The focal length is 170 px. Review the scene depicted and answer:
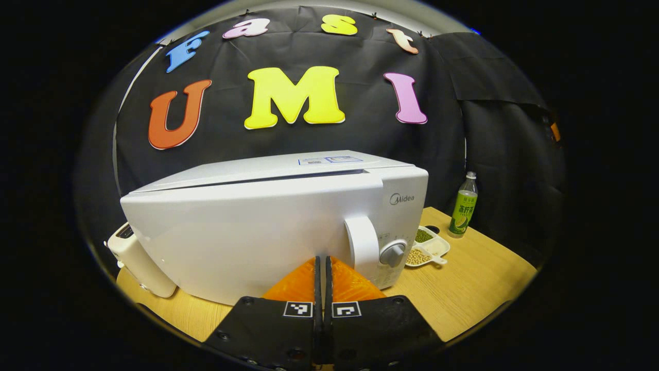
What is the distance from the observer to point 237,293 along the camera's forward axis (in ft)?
0.464

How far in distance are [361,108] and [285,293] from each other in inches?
24.52

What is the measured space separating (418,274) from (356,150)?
1.551 feet

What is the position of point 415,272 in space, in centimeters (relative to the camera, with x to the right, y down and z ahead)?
(18.2, 20.2, 26.8)

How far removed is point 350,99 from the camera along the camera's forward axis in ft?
1.712

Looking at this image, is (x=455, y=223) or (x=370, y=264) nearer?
(x=370, y=264)

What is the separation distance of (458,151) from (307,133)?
2.447 feet

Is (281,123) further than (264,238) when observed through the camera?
Yes

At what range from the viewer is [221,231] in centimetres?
11.4

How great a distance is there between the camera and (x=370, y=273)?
0.128m

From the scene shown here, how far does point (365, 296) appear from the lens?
7.8 centimetres

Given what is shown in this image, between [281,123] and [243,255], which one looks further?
[281,123]

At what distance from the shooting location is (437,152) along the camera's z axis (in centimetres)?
60.3

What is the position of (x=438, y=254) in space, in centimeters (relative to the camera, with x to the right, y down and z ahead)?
(25.6, 17.7, 29.3)

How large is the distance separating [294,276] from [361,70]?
0.753m

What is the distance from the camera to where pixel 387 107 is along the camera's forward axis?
542 mm

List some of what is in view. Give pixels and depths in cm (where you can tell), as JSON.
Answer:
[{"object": "wooden table", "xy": [463, 288]}, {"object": "white appliance", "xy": [139, 263]}, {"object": "white microwave", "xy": [258, 226], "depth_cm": 12.0}]

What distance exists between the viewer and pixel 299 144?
0.520 m
